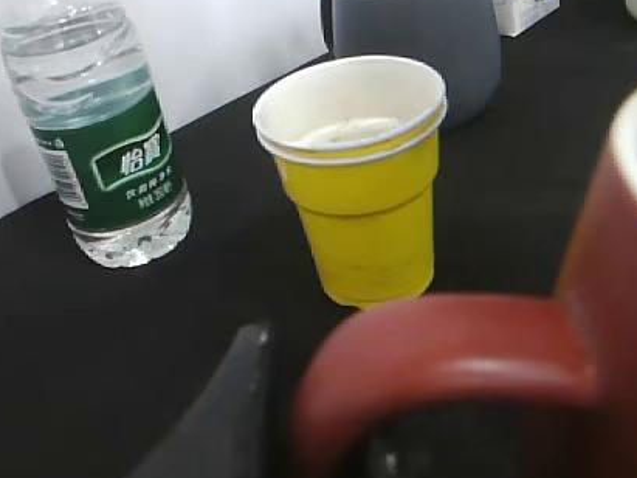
Input: Locate a small yellow cup and estimate the distance from the camera (meters). Format: JSON
Output: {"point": [363, 180], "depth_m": 0.27}
Input: Along the viewing direction, how far away is point (110, 287) (meters)? A rough figure will do. Format: JSON
Output: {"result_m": 0.36}
Input: Q: distance between point (120, 193) and point (256, 13) (meters)? A rough figure will do. Format: JSON
Output: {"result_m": 0.21}
